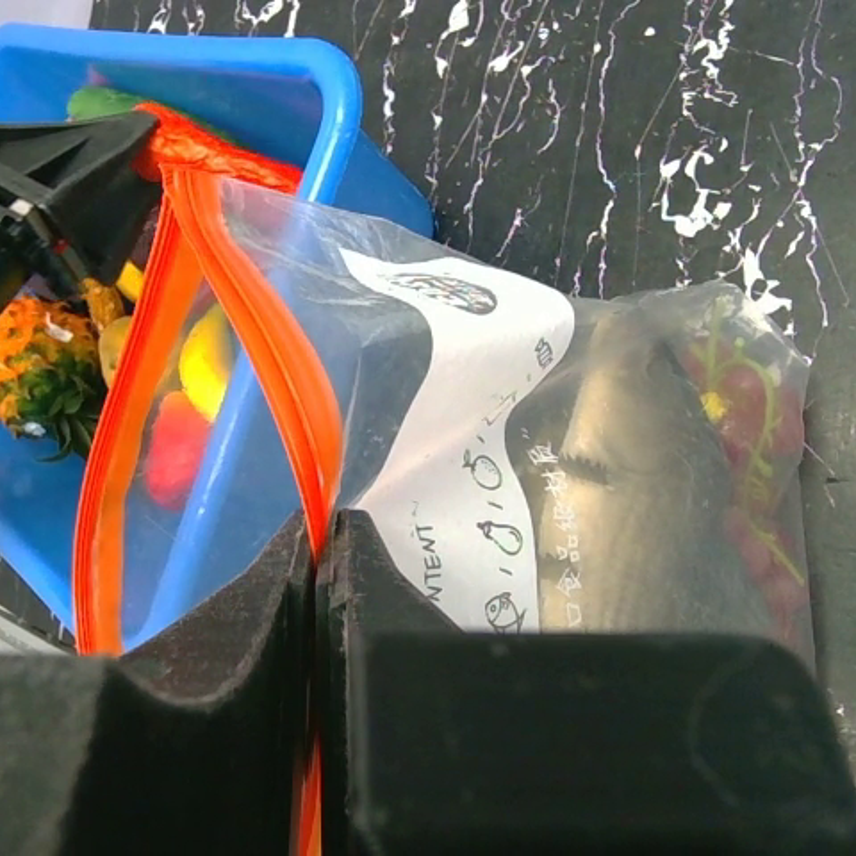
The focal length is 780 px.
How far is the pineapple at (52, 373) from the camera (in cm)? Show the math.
Actual size ≈ 9.5 cm
Endpoints: (9, 427), (92, 324)
Apparent size = sqrt((92 - 9)^2 + (427 - 324)^2) = 132 px
Depth = focal length * actual size / apparent size = 780 * 9.5 / 132 = 56.1 cm
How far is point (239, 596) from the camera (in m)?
0.10
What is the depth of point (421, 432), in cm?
17.6
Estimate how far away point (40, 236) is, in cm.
37.2
